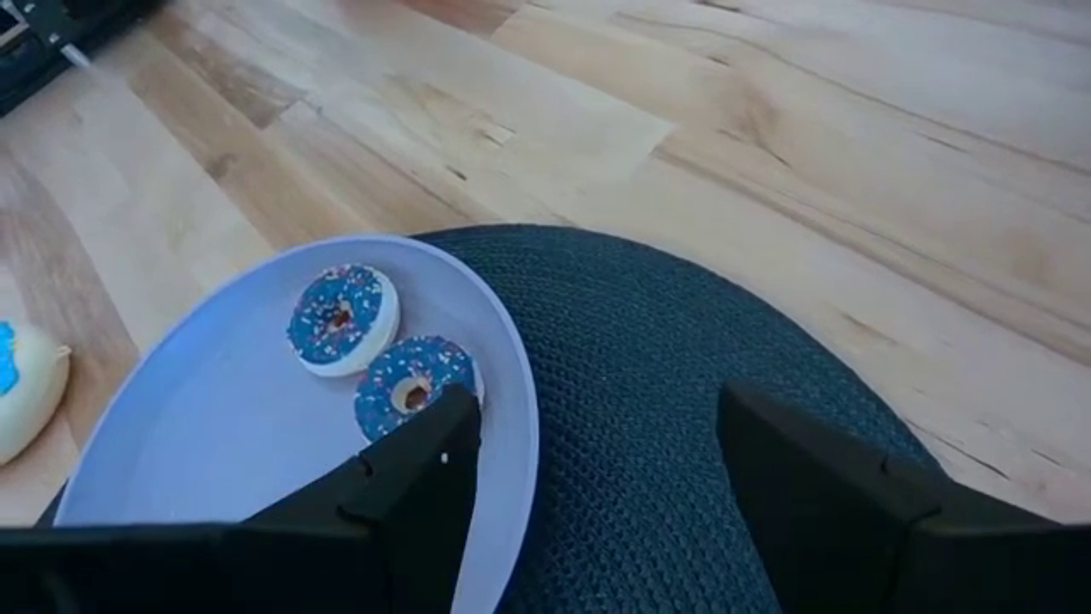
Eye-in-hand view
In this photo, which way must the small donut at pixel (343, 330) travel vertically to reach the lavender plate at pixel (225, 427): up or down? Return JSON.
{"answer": "down"}

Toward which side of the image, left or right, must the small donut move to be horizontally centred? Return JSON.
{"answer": "right"}

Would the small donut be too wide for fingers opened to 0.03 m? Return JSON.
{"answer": true}

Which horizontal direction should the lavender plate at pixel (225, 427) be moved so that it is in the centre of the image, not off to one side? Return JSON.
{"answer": "right"}

